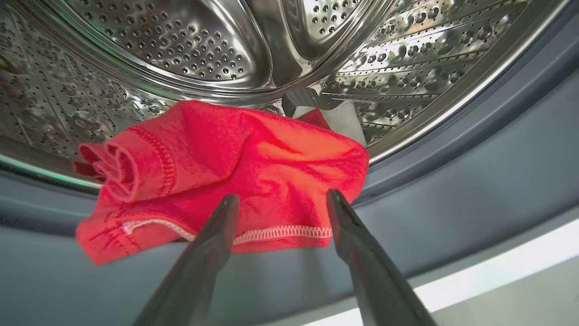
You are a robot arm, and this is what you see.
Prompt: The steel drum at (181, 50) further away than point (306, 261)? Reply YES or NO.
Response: YES

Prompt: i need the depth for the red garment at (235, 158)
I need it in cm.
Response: roughly 13.3 centimetres

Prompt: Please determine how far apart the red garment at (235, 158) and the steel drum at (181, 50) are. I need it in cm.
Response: roughly 30.9 centimetres

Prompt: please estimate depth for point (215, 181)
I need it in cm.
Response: roughly 12.7 centimetres

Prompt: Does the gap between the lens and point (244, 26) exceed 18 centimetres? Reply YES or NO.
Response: YES

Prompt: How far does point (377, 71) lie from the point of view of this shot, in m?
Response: roughly 0.318 metres

